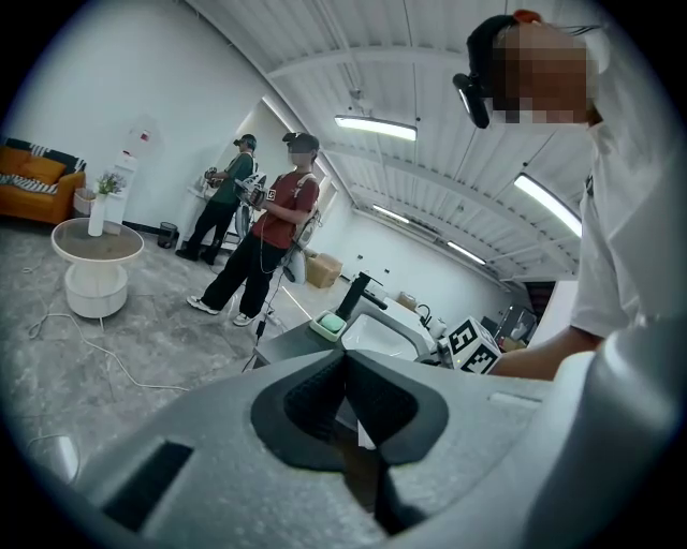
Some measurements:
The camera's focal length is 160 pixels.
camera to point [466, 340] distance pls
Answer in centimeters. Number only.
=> 21.4
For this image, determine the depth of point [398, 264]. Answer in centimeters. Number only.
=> 481.0
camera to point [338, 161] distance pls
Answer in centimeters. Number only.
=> 375.0
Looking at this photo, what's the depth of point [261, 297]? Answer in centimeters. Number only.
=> 123.8
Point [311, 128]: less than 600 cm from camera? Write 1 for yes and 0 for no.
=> 1
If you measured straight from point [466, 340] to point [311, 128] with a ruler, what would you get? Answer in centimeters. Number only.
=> 388.1
